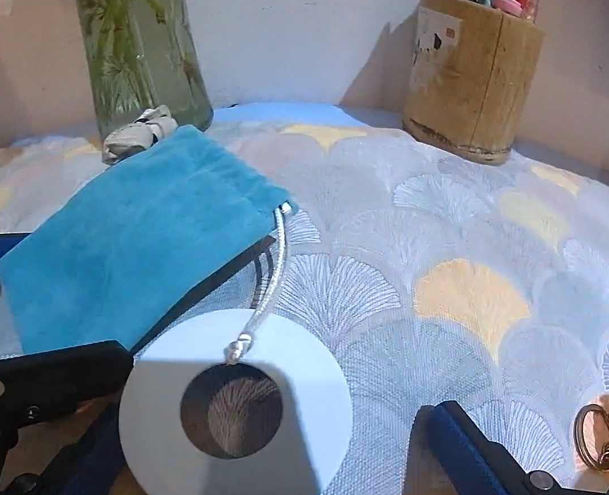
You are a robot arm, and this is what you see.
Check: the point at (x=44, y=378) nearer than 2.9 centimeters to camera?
no
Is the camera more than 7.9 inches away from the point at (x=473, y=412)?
no
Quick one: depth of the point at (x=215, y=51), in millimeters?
The camera is 259 millimeters from the point at (x=215, y=51).
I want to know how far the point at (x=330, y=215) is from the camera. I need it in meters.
The camera is 0.165 meters from the point at (x=330, y=215).
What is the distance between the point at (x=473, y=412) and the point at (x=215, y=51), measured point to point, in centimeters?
approx 30.4 centimeters
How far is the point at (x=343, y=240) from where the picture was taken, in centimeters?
I'd say 15.4 centimeters.
